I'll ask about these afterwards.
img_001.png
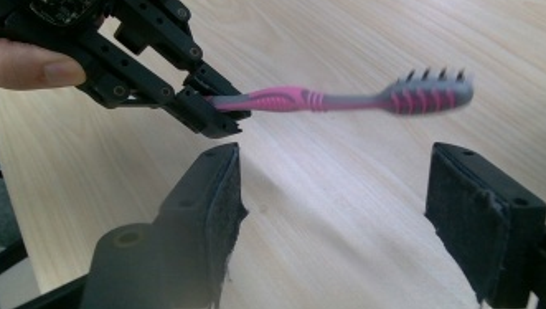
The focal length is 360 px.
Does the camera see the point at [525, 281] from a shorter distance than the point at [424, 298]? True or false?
true
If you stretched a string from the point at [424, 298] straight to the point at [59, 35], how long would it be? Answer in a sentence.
The distance from the point at [424, 298] to the point at [59, 35] is 224mm.
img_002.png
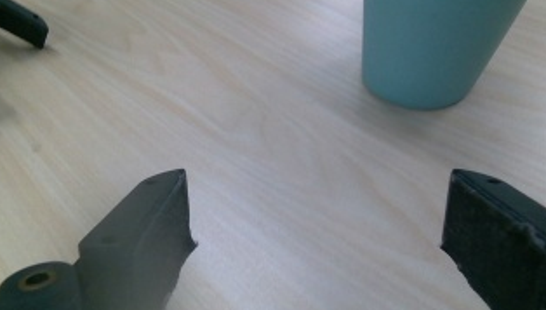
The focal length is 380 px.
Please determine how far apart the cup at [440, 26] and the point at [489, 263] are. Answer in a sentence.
Between the cup at [440, 26] and the point at [489, 263], the distance is 126mm.
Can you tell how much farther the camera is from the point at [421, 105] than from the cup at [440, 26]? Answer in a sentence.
Behind the cup at [440, 26], at a greater camera distance, sits the point at [421, 105], by 43mm.
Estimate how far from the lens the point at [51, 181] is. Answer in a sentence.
From the lens, the point at [51, 181] is about 207mm away.
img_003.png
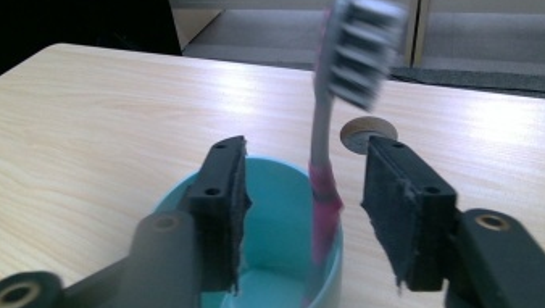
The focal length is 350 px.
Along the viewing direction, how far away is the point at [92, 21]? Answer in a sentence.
The distance from the camera to the point at [92, 21] is 1287mm.
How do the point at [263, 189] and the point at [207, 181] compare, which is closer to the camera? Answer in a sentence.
Of the point at [263, 189] and the point at [207, 181], the one in front from the camera's view is the point at [207, 181].
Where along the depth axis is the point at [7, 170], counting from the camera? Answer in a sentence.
Along the camera's viewing axis, the point at [7, 170] is 365mm out.
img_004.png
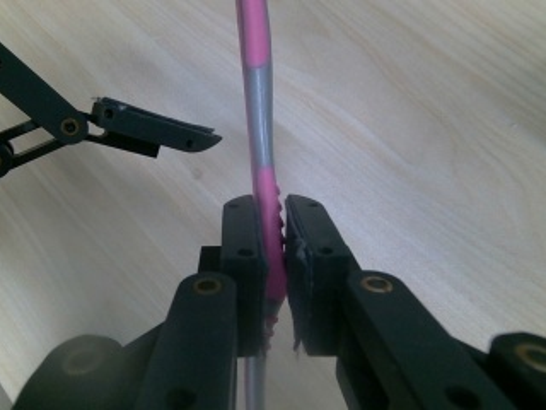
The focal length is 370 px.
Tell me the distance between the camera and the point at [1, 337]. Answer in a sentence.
The point at [1, 337] is at a depth of 189mm.
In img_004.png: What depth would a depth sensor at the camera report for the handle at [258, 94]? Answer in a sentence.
From the look of it, the handle at [258, 94] is 98mm from the camera.
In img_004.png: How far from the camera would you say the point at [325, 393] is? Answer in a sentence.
From the look of it, the point at [325, 393] is 175mm from the camera.
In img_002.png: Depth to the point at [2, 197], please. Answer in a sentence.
The point at [2, 197] appears at a camera distance of 203mm.
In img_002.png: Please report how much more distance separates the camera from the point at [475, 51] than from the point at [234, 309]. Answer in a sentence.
Behind the point at [234, 309], at a greater camera distance, sits the point at [475, 51], by 26mm.
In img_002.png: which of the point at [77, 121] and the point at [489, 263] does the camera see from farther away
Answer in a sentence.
Of the point at [77, 121] and the point at [489, 263], the one farther from the camera is the point at [77, 121].
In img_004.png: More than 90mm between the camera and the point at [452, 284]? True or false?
true
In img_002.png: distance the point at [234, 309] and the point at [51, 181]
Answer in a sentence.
The vector from the point at [234, 309] to the point at [51, 181] has a length of 125mm.
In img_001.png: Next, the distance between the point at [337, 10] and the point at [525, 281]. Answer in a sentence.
The distance from the point at [337, 10] to the point at [525, 281] is 302mm.
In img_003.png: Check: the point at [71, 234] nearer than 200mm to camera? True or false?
false
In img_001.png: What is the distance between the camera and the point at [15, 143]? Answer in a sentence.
Measured from the camera, the point at [15, 143] is 341mm away.
